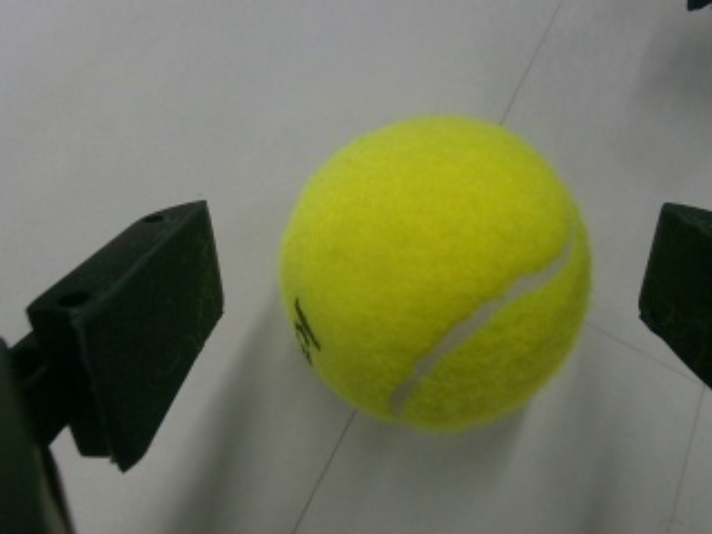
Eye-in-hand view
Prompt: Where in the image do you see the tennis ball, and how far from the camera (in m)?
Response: [434, 272], 0.077 meters

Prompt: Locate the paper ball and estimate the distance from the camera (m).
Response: I can't answer that: there isn't a paper ball in the photo.

